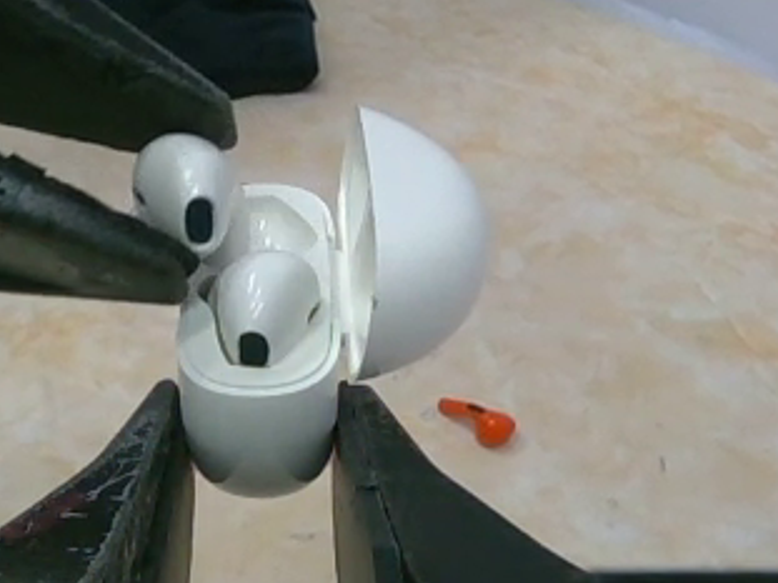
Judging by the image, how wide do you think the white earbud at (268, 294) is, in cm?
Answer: 1.3 cm
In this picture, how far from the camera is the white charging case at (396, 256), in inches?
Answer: 4.4 in
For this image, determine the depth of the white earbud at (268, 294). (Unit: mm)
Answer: 118 mm
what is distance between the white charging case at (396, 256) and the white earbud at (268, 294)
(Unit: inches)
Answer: 0.7 in
